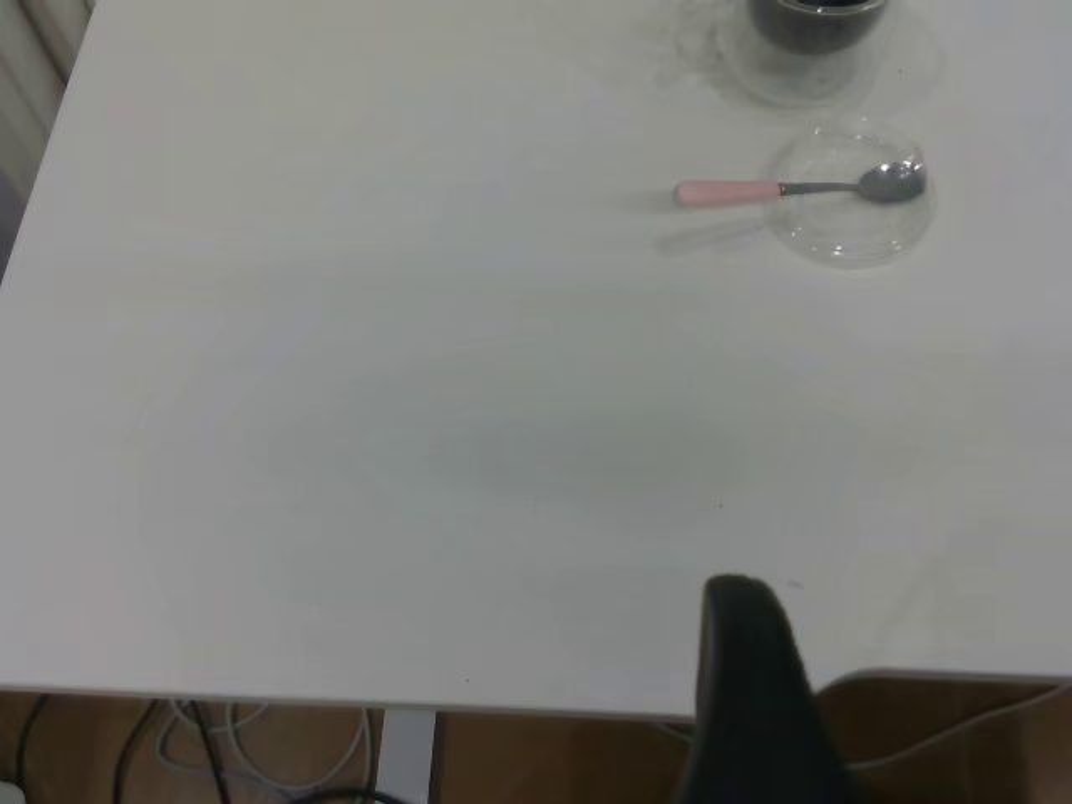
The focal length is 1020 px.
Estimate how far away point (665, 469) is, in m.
0.492
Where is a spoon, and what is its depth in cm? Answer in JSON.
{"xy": [895, 183], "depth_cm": 55.2}
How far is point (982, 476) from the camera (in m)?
0.484
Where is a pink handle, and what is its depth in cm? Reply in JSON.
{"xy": [690, 193], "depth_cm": 55.6}
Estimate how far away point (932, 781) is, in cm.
139.7
